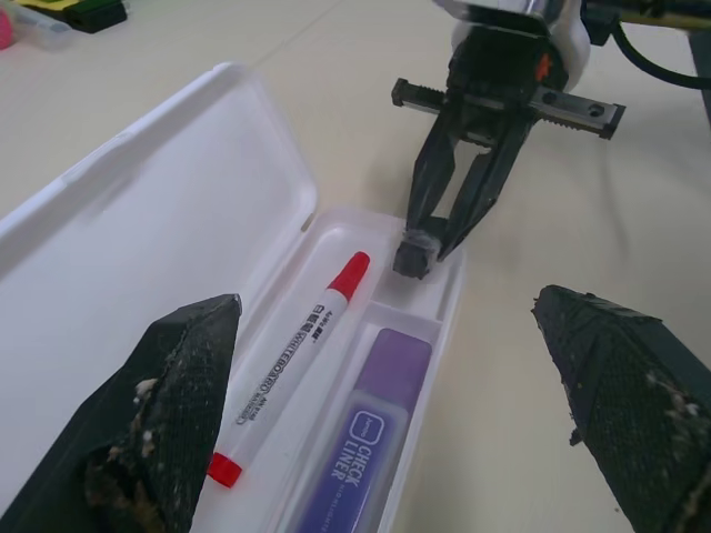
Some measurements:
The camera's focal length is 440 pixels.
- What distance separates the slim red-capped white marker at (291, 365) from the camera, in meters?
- approx. 0.204 m
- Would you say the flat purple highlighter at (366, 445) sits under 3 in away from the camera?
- no
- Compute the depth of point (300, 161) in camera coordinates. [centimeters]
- approx. 25.4 cm
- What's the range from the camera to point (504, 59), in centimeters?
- approx. 19.3 cm
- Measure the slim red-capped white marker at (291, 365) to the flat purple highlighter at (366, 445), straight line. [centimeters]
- approx. 5.2 cm
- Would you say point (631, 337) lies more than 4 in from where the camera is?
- no
